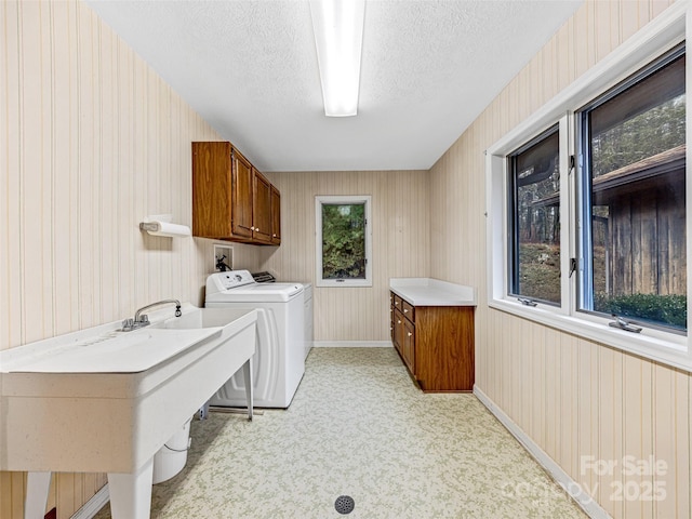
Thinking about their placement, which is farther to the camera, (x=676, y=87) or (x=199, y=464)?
(x=199, y=464)

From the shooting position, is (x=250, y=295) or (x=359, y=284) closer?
(x=250, y=295)

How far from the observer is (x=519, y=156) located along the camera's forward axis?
2.21 m

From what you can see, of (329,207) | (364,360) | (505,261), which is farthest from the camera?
(329,207)

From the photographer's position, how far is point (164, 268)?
6.61 ft

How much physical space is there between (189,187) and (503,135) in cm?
243

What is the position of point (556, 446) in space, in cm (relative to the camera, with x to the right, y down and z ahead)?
(115, 102, 160)

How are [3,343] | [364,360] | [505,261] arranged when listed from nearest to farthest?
1. [3,343]
2. [505,261]
3. [364,360]

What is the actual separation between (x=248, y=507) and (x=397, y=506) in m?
0.74

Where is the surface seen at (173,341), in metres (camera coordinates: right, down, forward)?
(-0.79, 0.37, 1.34)

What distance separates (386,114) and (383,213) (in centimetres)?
176

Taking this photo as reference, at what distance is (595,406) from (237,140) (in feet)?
11.2

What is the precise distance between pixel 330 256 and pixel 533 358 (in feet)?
9.41

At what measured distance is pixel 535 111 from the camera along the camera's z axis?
1.74m

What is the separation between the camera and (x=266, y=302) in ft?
8.05

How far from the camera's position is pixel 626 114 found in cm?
133

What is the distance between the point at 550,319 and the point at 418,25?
5.69 feet

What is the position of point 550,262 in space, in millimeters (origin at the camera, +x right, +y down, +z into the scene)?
(1279, 17, 1827)

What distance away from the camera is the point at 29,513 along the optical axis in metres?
1.10

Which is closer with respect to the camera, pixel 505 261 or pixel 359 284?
pixel 505 261

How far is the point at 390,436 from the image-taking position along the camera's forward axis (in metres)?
2.02

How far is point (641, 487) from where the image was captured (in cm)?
113

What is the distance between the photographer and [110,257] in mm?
1543
